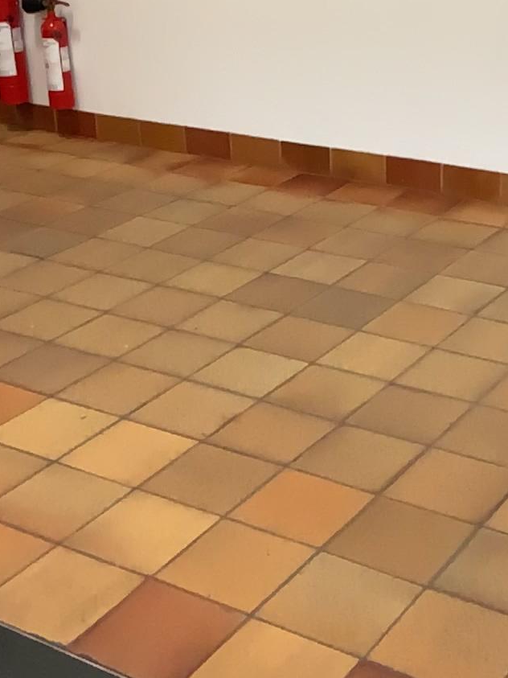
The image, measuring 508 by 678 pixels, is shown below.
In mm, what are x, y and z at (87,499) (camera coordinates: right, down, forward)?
(-372, 357, 2933)

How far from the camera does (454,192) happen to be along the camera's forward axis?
473 cm

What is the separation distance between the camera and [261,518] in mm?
2833

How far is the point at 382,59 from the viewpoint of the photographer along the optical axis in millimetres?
4778

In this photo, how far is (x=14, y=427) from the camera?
3.26 meters

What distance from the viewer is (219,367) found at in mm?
3541

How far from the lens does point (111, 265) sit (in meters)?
4.26

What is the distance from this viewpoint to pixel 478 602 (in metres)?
2.50

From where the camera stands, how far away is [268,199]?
4.77m

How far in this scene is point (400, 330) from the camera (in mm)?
3694
